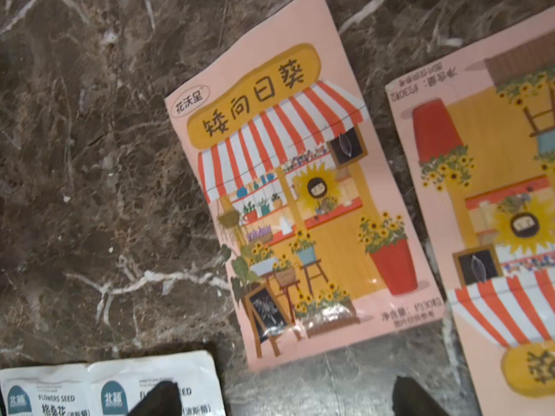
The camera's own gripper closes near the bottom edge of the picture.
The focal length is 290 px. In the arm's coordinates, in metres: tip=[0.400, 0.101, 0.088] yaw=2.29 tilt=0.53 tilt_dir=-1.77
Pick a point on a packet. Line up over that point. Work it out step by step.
Packet: at (67, 402)
Going straight down, the gripper lands at: (329, 320)
Error right in the picture: about -0.211 m
Error up in the picture: about -0.088 m
Picture right, in the arm's axes = (cos(yaw), sin(yaw)) = (cos(2.29), sin(2.29)) = (-0.659, 0.752)
Picture up, in the arm's axes = (-sin(yaw), cos(yaw)) = (-0.752, -0.659)
Move = error right * picture right + error up * picture up = -0.211 * (-0.659, 0.752) + (-0.088) * (-0.752, -0.659) = (0.205, -0.101) m
New position = tip + move = (0.400, 0.101) + (0.205, -0.101) = (0.605, 0.000) m
Length of the move = sqrt(0.205^2 + (-0.101)^2) = 0.229 m
Lined up before moving (within 0.02 m)? 0.229 >= 0.02, so no
